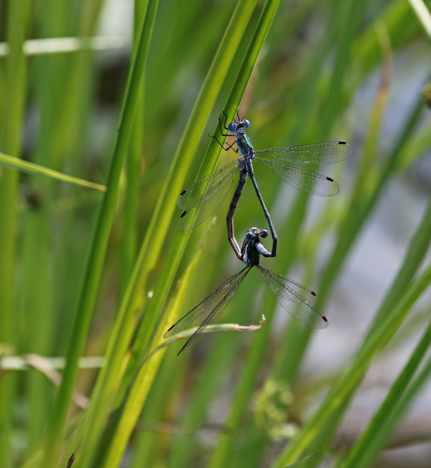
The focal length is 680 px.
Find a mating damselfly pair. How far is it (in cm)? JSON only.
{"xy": [252, 243], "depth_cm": 14.1}
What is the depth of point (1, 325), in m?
0.152
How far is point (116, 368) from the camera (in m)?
0.120
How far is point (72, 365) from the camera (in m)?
0.119
